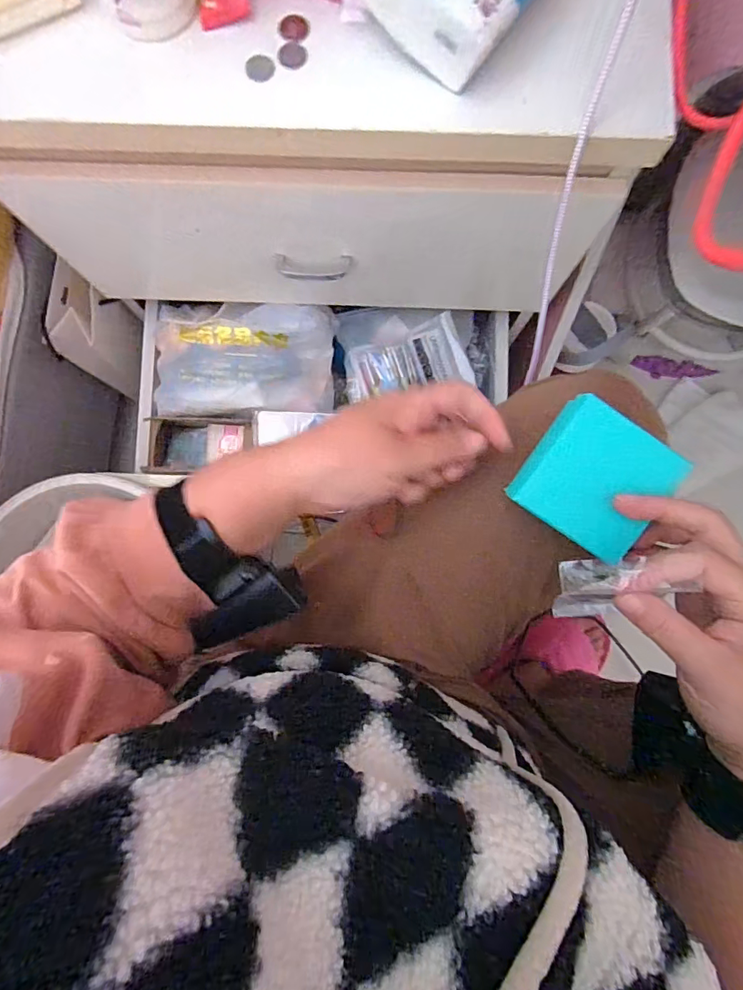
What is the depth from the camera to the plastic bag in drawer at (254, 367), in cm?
56.1
